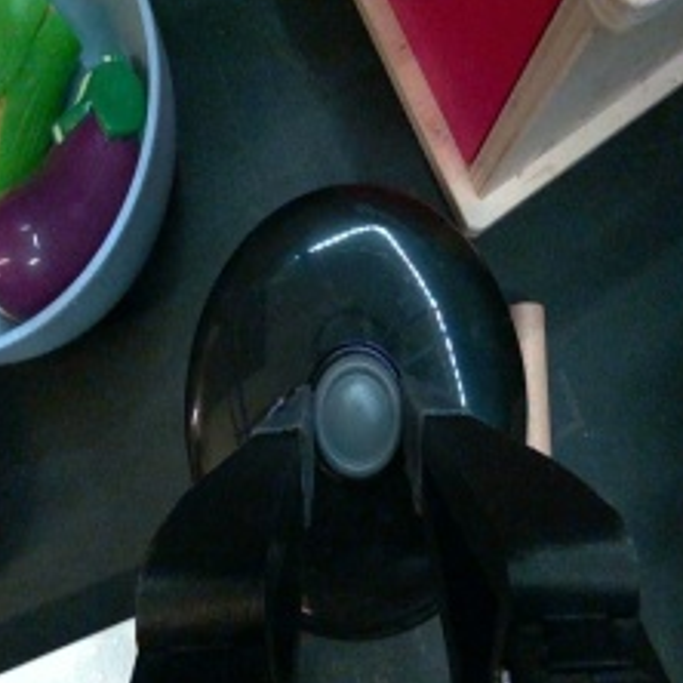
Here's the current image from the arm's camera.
What's the 3D distance the spot at (213, 232) to the point at pixel (509, 50)?
0.118 metres

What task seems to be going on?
The gripper seems to be grasping a dark lid by its knob, either to lift it or to put it down.

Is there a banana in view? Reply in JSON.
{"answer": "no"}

I want to know how far the spot at (84, 284) is from the camera.
0.134 metres

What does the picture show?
A black gripper is at the knob of a glossy dark lid on a dark surface, with a bluish bowl of toy-like vegetables and a wooden-framed object with a red panel nearby.

